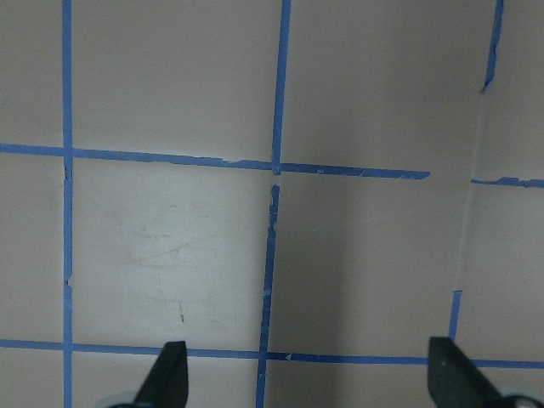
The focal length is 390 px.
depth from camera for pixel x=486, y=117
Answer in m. Around 0.468 m.
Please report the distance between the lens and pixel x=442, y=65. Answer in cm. Around 45.7 cm.
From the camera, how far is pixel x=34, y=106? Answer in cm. Around 44.2 cm.
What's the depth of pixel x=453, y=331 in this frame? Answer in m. Around 0.506 m.
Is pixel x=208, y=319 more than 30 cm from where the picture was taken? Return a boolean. True
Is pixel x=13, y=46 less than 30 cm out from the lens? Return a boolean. False
